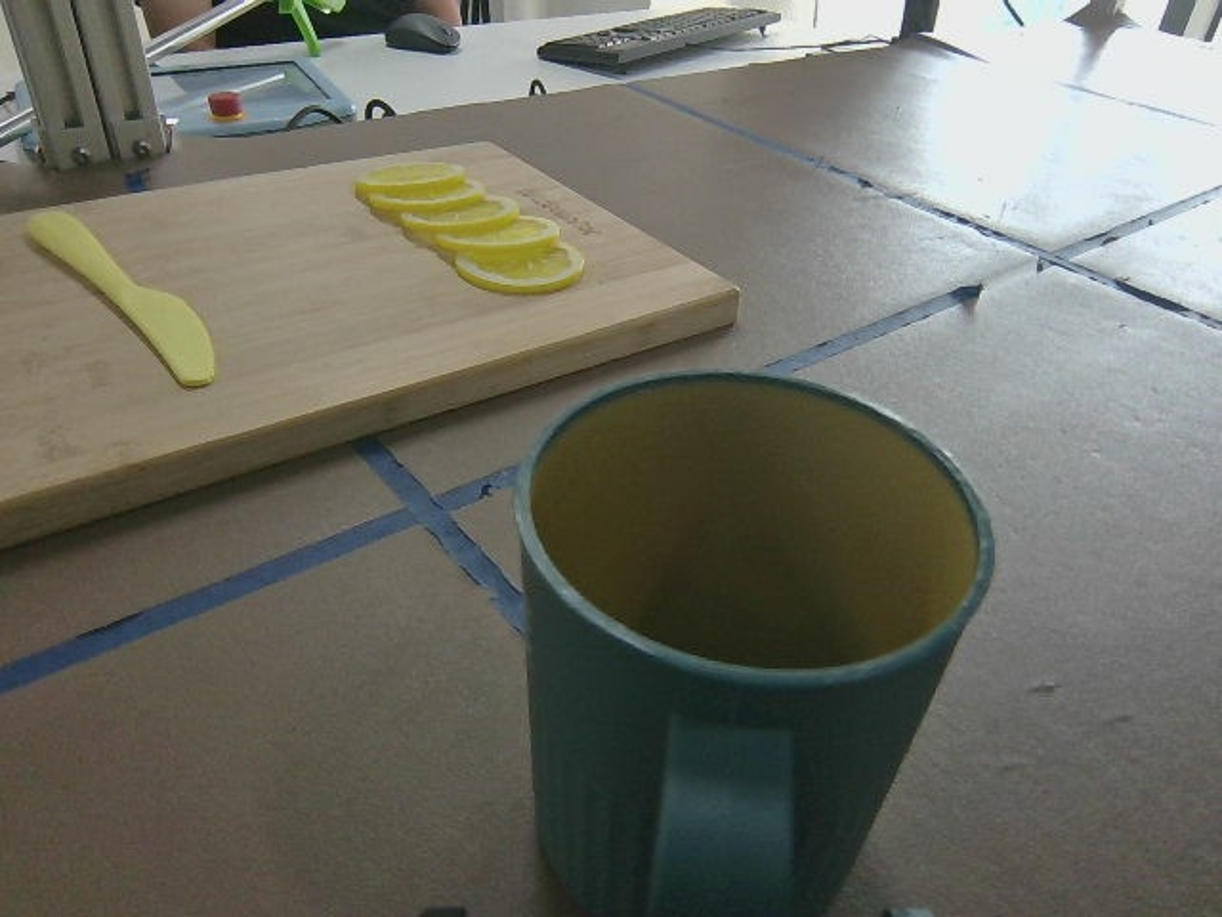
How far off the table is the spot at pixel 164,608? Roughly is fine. It's 0 cm up.
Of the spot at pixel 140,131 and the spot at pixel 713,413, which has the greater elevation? It's the spot at pixel 713,413.
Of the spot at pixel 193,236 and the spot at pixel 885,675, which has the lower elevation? The spot at pixel 193,236 is lower.
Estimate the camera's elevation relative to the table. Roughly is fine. It's 19 cm up.
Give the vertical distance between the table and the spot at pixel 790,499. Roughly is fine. It's 7 cm up.
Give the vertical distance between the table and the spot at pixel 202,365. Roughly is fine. It's 2 cm up.
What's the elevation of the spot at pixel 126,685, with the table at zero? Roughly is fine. It's 0 cm up.
